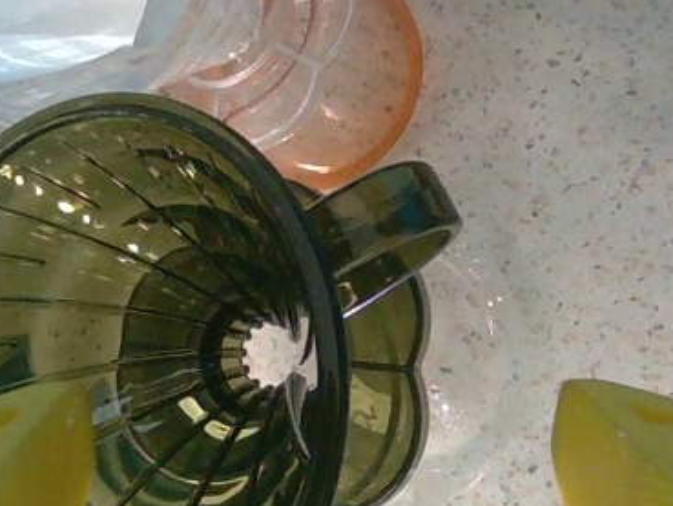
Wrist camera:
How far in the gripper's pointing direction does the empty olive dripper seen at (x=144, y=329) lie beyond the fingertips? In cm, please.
7.0 cm
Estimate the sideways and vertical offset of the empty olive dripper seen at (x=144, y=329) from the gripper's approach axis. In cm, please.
4.3 cm to the left, 4.5 cm down
